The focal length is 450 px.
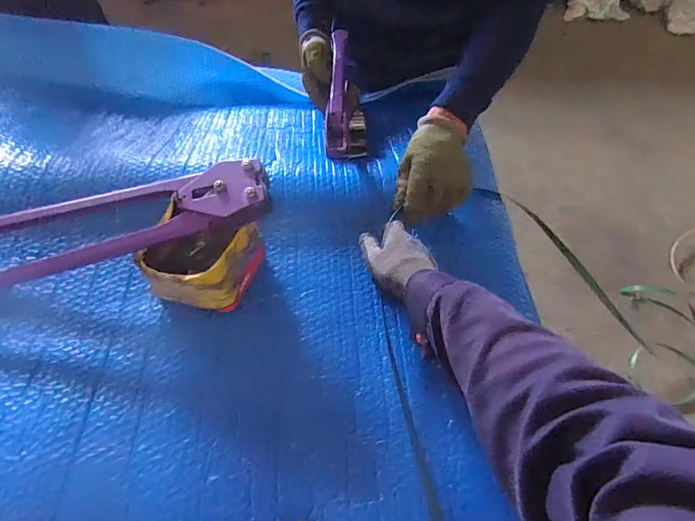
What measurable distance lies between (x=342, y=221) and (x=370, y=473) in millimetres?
350

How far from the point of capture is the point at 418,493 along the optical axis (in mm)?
459

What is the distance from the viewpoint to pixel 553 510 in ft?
1.03

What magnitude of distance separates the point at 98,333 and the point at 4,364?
106mm

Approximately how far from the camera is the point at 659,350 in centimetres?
167.8

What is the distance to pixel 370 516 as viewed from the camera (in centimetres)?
45.5

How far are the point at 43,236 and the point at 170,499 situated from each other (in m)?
0.44

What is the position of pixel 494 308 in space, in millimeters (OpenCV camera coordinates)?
(144, 47, 436)

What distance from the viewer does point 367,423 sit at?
512 mm

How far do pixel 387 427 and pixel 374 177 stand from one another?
0.38 meters

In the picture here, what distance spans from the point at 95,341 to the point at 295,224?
1.005 feet

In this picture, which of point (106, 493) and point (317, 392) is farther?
point (317, 392)

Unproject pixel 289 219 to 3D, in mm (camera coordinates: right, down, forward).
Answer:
(-88, -62, 673)

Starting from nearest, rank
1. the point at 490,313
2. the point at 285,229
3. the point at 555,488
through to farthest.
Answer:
the point at 555,488, the point at 490,313, the point at 285,229

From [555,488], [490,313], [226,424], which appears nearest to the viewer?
[555,488]

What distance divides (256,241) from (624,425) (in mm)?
461

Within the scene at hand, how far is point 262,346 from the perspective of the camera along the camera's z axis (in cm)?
56.5

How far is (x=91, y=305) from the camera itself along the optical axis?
594 mm

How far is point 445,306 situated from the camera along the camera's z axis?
45.1cm

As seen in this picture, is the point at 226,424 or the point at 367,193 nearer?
the point at 226,424

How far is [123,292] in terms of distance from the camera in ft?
2.01

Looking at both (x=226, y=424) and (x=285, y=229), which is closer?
(x=226, y=424)

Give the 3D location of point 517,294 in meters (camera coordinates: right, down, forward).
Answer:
(0.241, 0.049, 0.632)
